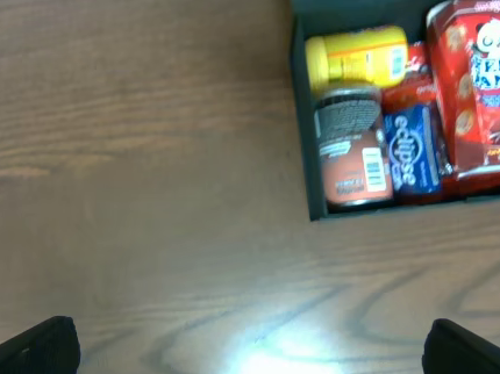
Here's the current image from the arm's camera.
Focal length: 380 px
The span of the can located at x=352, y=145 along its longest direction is 0.10 m.
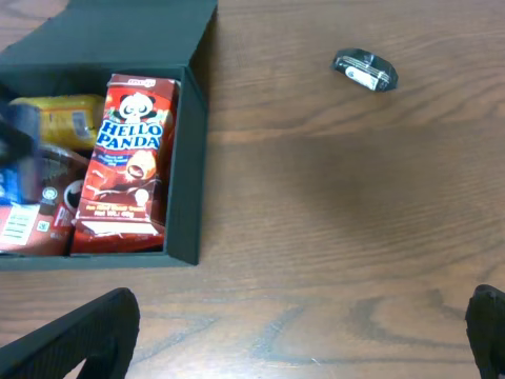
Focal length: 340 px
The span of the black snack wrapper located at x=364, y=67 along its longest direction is 0.08 m.
